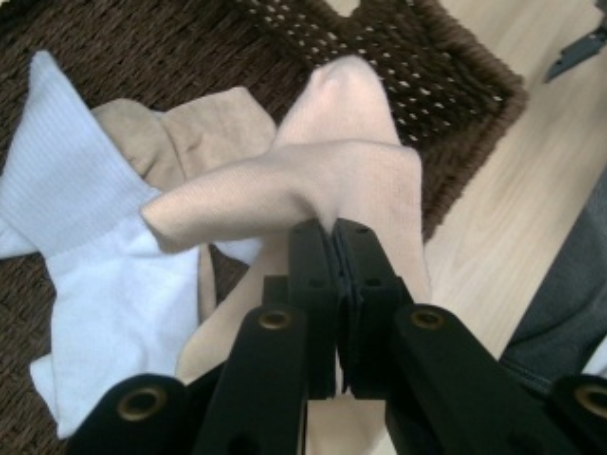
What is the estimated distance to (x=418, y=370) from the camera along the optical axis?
0.205ft

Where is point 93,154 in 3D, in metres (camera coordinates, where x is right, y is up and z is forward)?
(-0.111, 0.039, 0.214)

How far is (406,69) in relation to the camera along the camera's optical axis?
228 millimetres

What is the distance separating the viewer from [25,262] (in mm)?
232

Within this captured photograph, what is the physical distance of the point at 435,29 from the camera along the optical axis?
19.7cm

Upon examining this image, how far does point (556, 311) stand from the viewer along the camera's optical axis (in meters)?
0.42

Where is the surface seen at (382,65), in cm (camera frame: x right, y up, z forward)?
(4.5, 9.3, 23.8)

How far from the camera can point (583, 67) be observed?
1.241 ft

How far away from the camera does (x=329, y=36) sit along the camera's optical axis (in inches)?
9.73

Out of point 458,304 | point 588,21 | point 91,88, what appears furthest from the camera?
point 588,21

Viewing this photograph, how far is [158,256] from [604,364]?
0.42 metres

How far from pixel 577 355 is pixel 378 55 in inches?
14.59

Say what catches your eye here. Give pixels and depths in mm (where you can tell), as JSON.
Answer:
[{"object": "white ribbed sock", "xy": [84, 236], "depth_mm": 225}, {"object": "beige sock", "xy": [342, 181]}]

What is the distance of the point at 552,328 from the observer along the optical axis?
0.42m

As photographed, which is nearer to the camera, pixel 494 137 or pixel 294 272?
pixel 294 272

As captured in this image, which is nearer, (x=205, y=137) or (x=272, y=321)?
(x=272, y=321)

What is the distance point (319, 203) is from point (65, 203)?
16.4 centimetres

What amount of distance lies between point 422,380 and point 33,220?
8.78 inches
